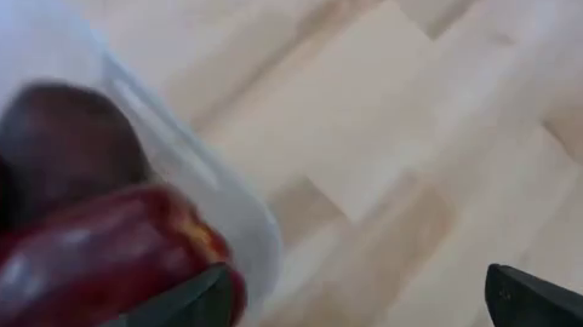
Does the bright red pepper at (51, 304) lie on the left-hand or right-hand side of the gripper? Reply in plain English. Left, judging by the image.
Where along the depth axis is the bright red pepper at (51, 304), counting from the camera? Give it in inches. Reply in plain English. Its depth is about 3.9 inches.
